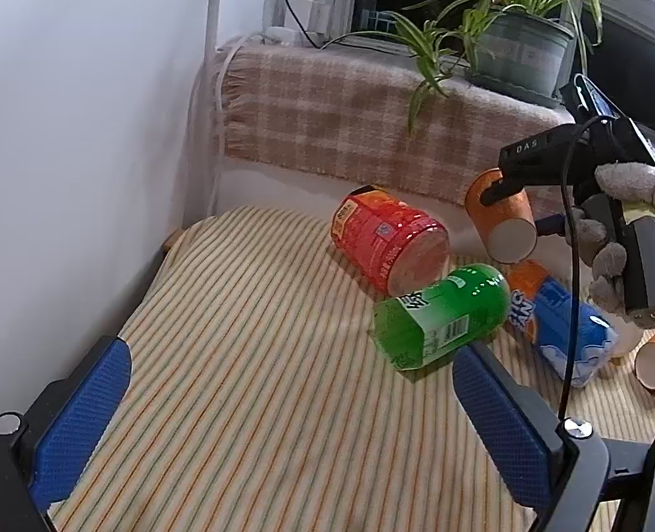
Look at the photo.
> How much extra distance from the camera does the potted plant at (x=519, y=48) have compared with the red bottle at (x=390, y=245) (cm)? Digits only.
7.2
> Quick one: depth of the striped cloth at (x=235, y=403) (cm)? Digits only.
25.3
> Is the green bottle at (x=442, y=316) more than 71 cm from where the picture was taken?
No
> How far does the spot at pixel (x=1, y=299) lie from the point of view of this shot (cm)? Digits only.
20.6
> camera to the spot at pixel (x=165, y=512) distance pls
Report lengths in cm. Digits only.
17.6
